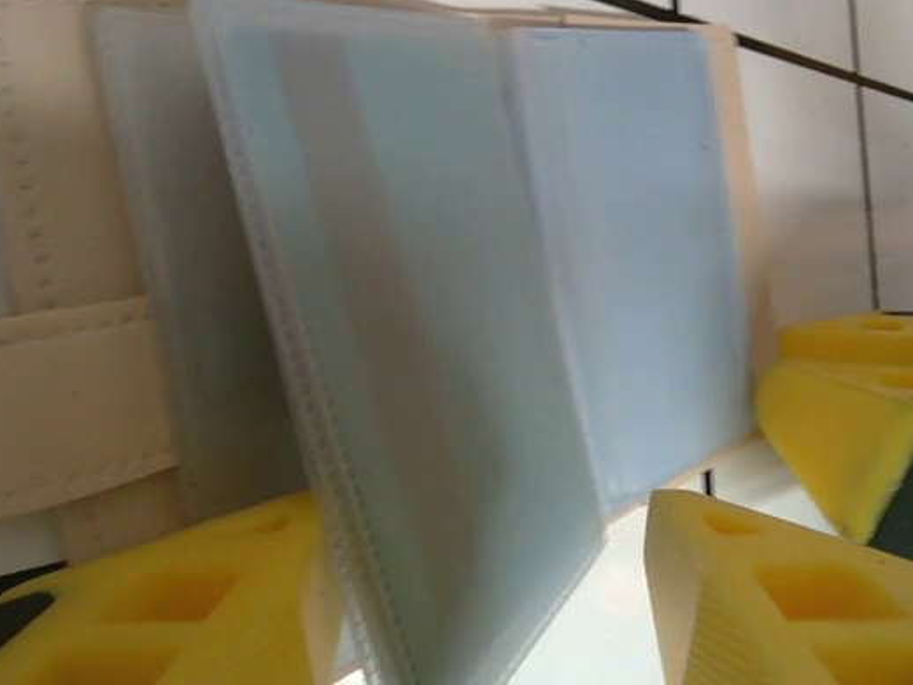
- wrist-cam end effector alignment to the tan strap at pixel (x=46, y=396) (mm): left 57, then up 19
